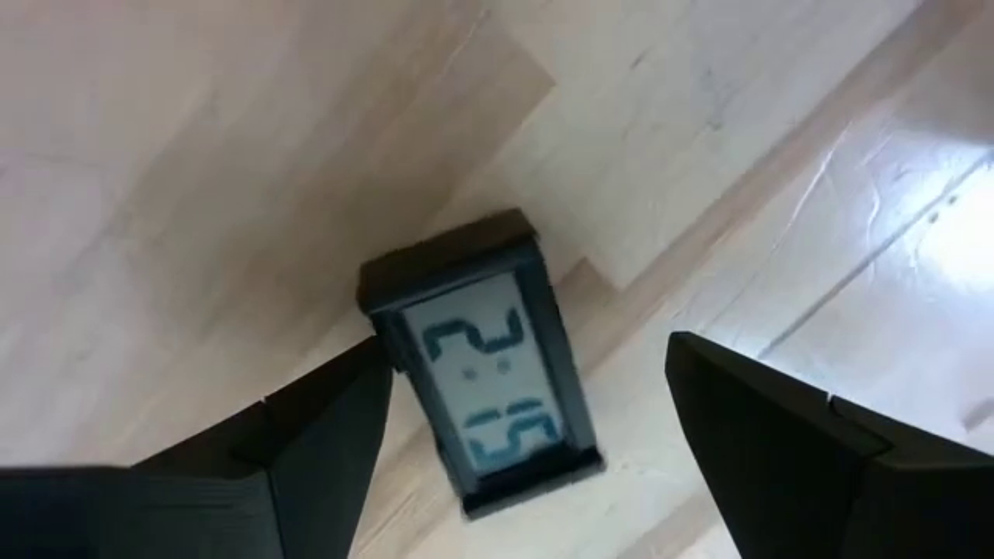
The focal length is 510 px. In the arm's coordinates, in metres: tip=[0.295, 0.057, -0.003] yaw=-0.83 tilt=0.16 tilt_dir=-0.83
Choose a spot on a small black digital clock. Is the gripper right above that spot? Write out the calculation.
Small black digital clock: at (483, 373)
Going straight down, the gripper lands at: (543, 361)
Gap right in the image ≈ -0.014 m
Gap up in the image ≈ 0.002 m
Image right, in the arm's axes = (cos(yaw), sin(yaw)) = (cos(-0.83), sin(-0.83)) = (0.675, -0.738)
Image up, in the arm's axes = (-sin(yaw), cos(yaw)) = (0.738, 0.675)
Move = gap right × image right + gap up × image up = -0.014 × (0.675, -0.738) + 0.002 × (0.738, 0.675) = (-0.008, 0.012) m
New position = tip + move = (0.295, 0.057) + (-0.008, 0.012) = (0.287, 0.069) m
Length of the move = √((-0.008)² + 0.012²) = 0.014 m
Lined up (within 0.02 m)? 0.014 < 0.02, so yes
